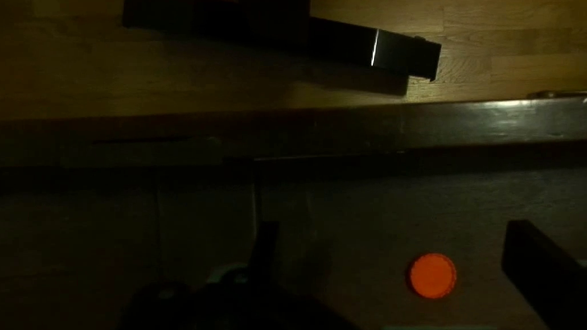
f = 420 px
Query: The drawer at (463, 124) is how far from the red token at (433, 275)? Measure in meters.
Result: Roughly 0.14 m
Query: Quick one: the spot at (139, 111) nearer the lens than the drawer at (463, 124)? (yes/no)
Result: No
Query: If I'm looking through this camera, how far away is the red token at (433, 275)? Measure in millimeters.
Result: Roughly 289 mm
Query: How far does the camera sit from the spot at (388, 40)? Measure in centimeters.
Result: Roughly 81 cm
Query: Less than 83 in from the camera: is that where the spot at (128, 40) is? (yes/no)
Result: Yes
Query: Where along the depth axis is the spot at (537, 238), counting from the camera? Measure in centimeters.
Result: Roughly 13 cm
